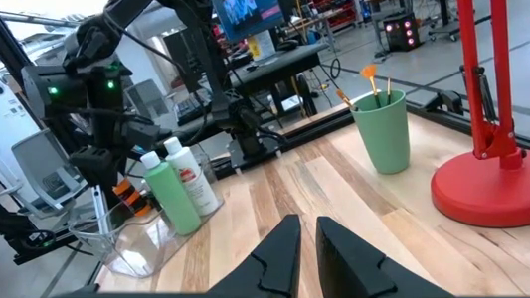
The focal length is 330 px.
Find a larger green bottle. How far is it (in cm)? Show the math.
Position in the image: (164, 183)
Edge pixels: (147, 153), (193, 232)
Span in the image = sqrt((193 - 147)^2 + (232 - 153)^2) = 91 px
Physical span: about 16.7 cm
Depth = focal length * physical span / span in the image = 330 * 16.7 / 91 = 60.6 cm
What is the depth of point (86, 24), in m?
0.486
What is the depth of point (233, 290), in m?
0.060
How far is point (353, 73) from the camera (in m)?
4.416
